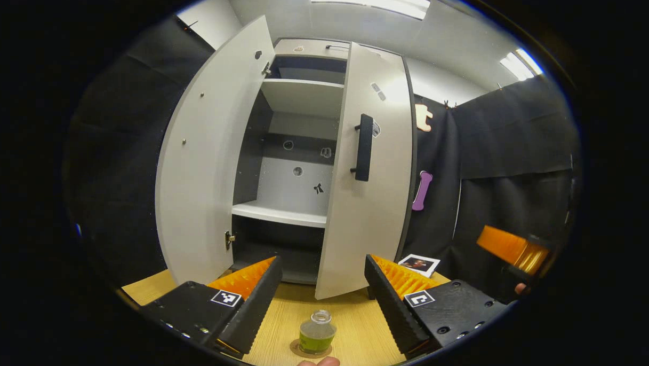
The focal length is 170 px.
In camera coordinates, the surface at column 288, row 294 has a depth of 47 centimeters.
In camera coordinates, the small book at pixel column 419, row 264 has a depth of 53 centimeters.
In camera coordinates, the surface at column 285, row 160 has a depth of 67 centimeters.
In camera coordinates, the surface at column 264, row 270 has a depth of 11 centimeters.
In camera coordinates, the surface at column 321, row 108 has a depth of 60 centimeters.
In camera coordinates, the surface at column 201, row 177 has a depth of 25 centimeters.
